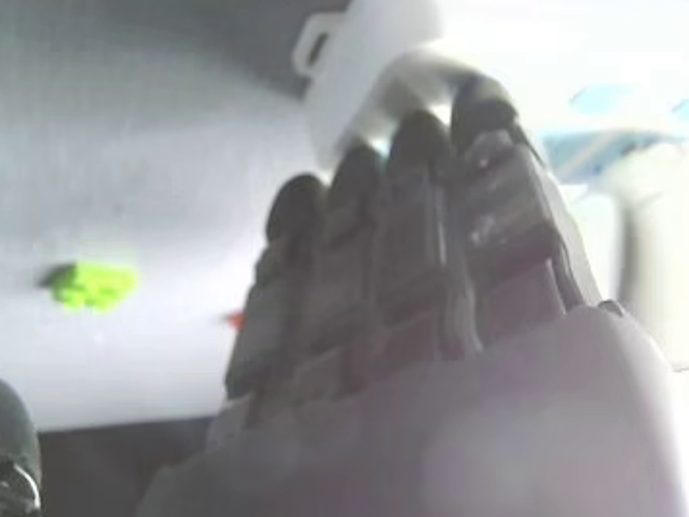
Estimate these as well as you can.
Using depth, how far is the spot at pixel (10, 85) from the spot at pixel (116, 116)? 4.7 centimeters
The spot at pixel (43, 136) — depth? 25.9 centimeters
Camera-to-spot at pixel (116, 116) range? 26.1 centimeters
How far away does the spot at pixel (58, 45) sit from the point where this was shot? 21.5 centimeters
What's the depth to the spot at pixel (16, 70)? 22.0 centimeters
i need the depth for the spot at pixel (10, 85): 22.6 centimeters
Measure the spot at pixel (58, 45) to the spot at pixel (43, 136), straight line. 5.8 centimeters
